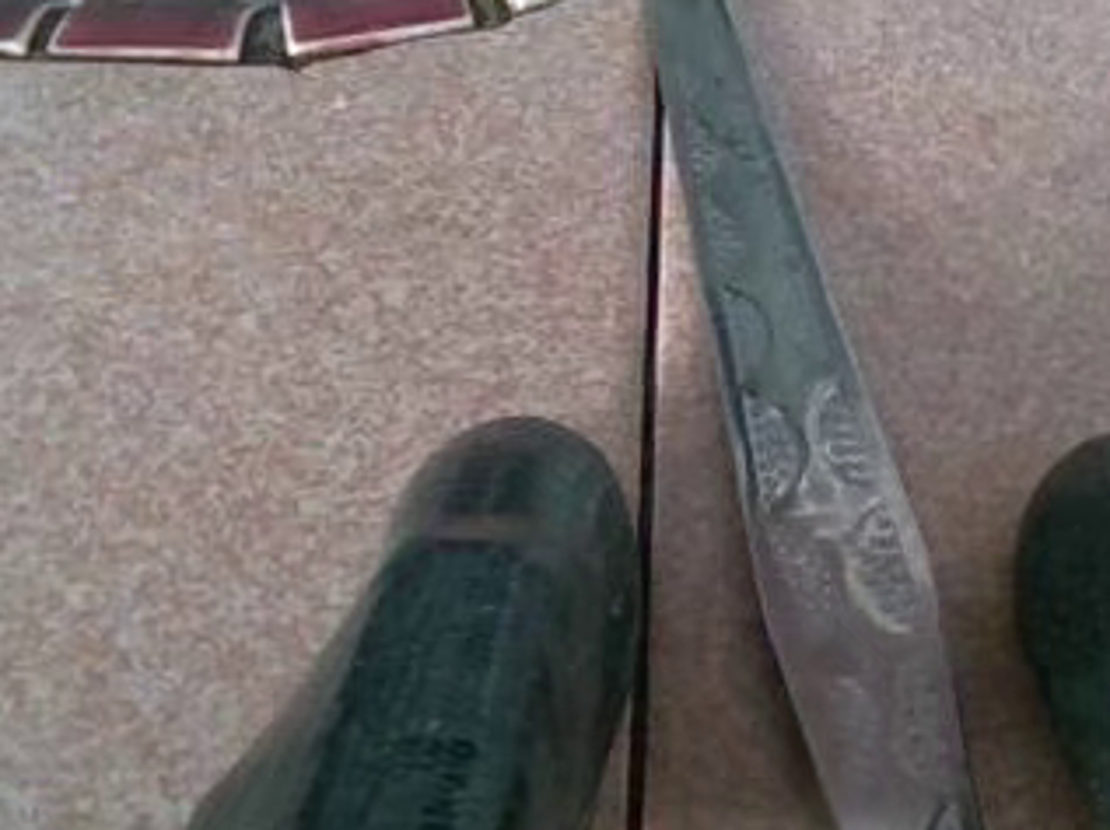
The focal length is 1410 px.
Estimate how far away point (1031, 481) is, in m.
0.108
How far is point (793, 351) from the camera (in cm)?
11.3
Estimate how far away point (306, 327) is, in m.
0.112
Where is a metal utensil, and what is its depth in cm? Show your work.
Position in the image: (842, 569)
Endpoints: (763, 612), (931, 575)
Span in pixels = sqrt((931 - 763)**2 + (612 - 575)**2) = 172 px
True span ~ 1.3 cm
Depth = focal length * true span / span in pixels = 1410 * 1.3 / 172 = 10.7 cm
